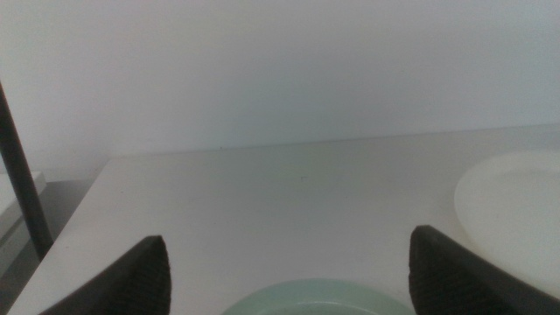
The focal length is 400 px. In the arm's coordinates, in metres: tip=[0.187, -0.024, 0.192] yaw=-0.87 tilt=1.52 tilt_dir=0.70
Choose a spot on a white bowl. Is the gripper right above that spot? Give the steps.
White bowl: pixel (516, 210)
Where the gripper would land: below the picture
Gap right in the picture ≈ 0.268 m
Gap up in the picture ≈ 0.300 m
Picture right, in the arm's axes = (cos(yaw), sin(yaw)) = (cos(-0.87), sin(-0.87)) = (0.645, -0.764)
Picture up, in the arm's axes = (-sin(yaw), cos(yaw)) = (0.764, 0.645)
Move = gap right × picture right + gap up × picture up = 0.268 × (0.645, -0.764) + 0.300 × (0.764, 0.645) = (0.402, -0.011) m
New position = tip + move = (0.187, -0.024) + (0.402, -0.011) = (0.589, -0.035) m
Distance to move = √(0.402² + (-0.011)²) = 0.402 m
Lined up (within 0.02 m)? 0.402 ≥ 0.02, so no
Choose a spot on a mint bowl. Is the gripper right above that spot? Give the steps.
Mint bowl: pixel (316, 298)
Where the gripper would land: below the picture
Gap right in the picture ≈ 0.027 m
Gap up in the picture ≈ 0.172 m
Picture right, in the arm's axes = (cos(yaw), sin(yaw)) = (cos(-0.87), sin(-0.87)) = (0.645, -0.764)
Picture up, in the arm's axes = (-sin(yaw), cos(yaw)) = (0.764, 0.645)
Move = gap right × picture right + gap up × picture up = 0.027 × (0.645, -0.764) + 0.172 × (0.764, 0.645) = (0.149, 0.090) m
New position = tip + move = (0.187, -0.024) + (0.149, 0.090) = (0.336, 0.066) m
Distance to move = √(0.149² + 0.090²) = 0.174 m
Lined up (within 0.02 m)? 0.174 ≥ 0.02, so no
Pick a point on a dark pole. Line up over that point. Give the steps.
Dark pole: pixel (23, 184)
Where the gripper would land: below the picture
Gap right in the picture ≈ -0.254 m
Gap up in the picture ≈ 0.247 m
Picture right, in the arm's axes = (cos(yaw), sin(yaw)) = (cos(-0.87), sin(-0.87)) = (0.645, -0.764)
Picture up, in the arm's axes = (-sin(yaw), cos(yaw)) = (0.764, 0.645)
Move = gap right × picture right + gap up × picture up = -0.254 × (0.645, -0.764) + 0.247 × (0.764, 0.645) = (0.025, 0.353) m
New position = tip + move = (0.187, -0.024) + (0.025, 0.353) = (0.212, 0.329) m
Distance to move = √(0.025² + 0.353²) = 0.354 m
Lined up before moving (within 0.02 m)? 0.354 ≥ 0.02, so no
